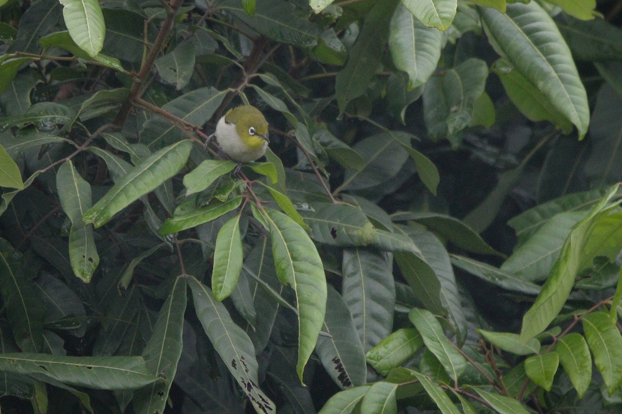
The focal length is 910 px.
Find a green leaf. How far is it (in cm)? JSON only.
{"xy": [300, 279], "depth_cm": 56.2}
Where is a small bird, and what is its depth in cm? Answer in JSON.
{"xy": [242, 134], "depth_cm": 71.2}
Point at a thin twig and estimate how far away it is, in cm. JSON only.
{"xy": [79, 148], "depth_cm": 64.6}
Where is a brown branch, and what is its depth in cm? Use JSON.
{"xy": [310, 162], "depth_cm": 69.1}
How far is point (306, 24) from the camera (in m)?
0.711
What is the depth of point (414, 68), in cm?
64.3
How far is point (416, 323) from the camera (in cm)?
64.6
